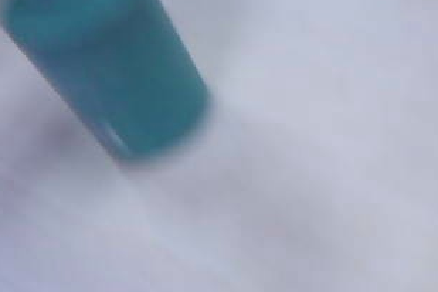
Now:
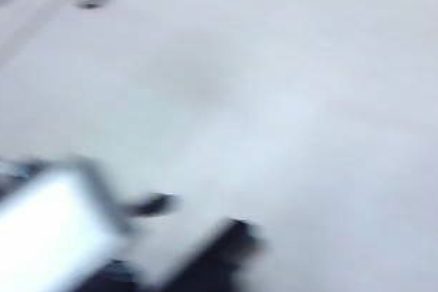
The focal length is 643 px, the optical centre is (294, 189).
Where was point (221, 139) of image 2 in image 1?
out of view
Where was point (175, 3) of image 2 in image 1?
out of view
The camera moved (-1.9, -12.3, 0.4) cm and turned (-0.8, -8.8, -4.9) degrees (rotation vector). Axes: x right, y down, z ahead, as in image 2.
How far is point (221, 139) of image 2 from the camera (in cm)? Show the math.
In image 1: out of view, so can't triangulate
Estimated depth ~ 33.9 cm
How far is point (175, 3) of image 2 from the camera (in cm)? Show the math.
In image 1: out of view, so can't triangulate
Estimated depth ~ 40.8 cm
